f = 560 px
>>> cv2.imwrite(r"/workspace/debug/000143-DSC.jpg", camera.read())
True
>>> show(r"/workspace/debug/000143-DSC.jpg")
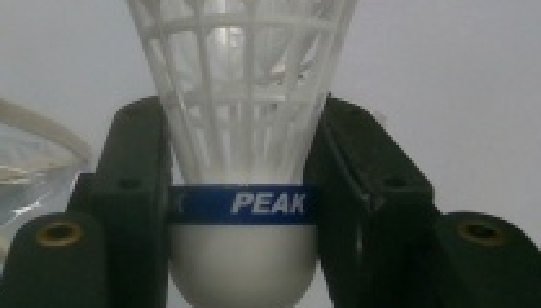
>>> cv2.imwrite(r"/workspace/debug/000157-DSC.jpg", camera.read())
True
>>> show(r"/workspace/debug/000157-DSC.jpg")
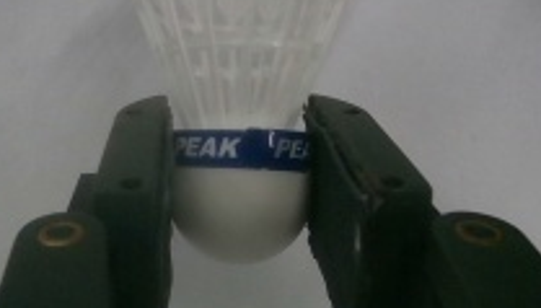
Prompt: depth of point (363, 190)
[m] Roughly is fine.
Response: 0.08 meters

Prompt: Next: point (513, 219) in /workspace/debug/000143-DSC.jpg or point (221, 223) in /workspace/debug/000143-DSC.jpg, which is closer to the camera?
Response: point (221, 223) in /workspace/debug/000143-DSC.jpg

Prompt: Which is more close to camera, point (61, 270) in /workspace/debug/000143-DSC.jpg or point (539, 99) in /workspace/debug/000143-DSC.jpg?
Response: point (61, 270) in /workspace/debug/000143-DSC.jpg

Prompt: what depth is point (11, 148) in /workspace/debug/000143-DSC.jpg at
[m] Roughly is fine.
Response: 0.31 meters

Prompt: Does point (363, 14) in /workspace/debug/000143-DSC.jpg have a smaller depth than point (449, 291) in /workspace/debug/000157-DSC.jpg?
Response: no

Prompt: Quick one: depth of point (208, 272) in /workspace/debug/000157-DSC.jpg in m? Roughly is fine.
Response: 0.14 meters

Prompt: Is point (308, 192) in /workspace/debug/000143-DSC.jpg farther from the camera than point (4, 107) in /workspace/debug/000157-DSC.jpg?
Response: no

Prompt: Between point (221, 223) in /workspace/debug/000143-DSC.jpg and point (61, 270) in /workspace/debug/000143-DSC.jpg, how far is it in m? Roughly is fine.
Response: 0.03 meters

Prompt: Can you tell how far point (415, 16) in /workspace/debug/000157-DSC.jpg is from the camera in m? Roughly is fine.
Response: 0.19 meters

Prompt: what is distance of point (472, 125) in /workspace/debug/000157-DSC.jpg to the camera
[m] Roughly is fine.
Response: 0.19 meters

